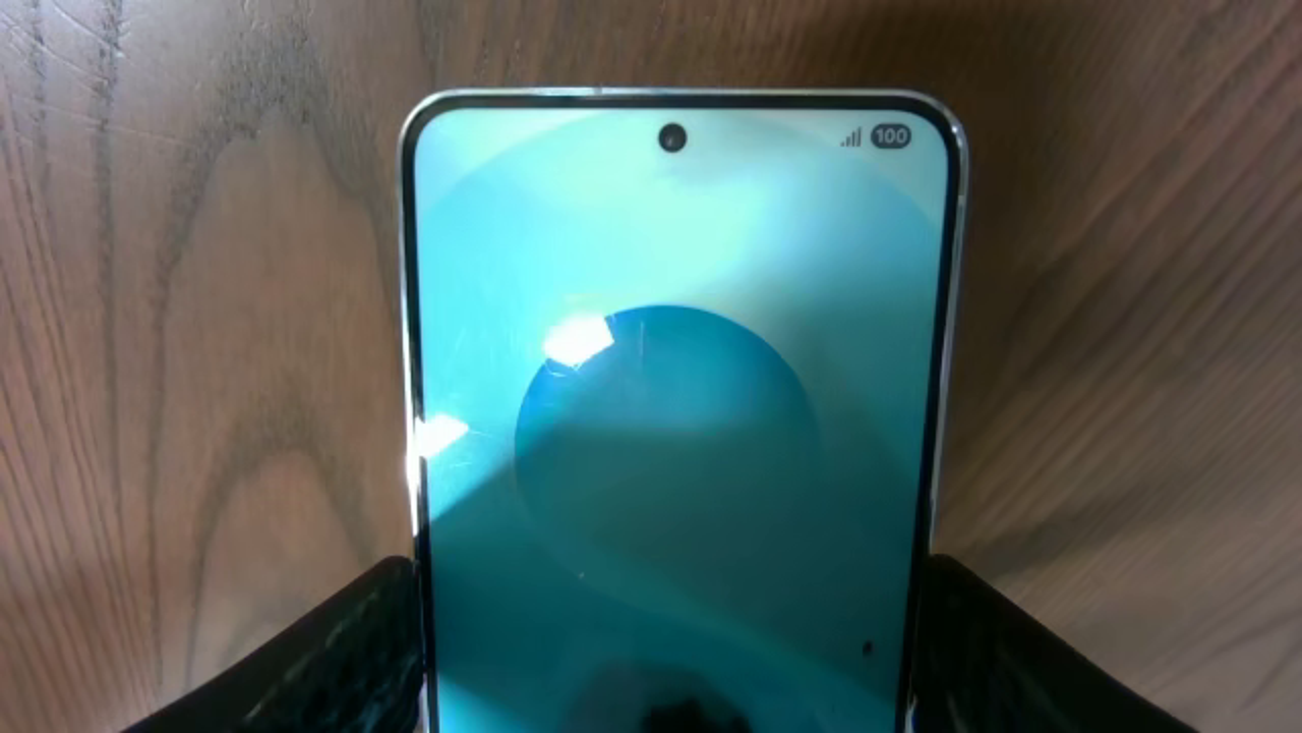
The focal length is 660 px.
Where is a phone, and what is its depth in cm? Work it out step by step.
Pixel: (680, 247)
Opposite edges: (409, 410), (942, 410)
Size in the image = 942 - 409 = 533 px
Physical size ≈ 6.7 cm
Depth = focal length * physical size / size in the image = 660 * 6.7 / 533 = 8.3 cm
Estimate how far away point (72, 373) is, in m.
0.200
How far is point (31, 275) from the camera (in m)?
0.182
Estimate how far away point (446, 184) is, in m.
0.080
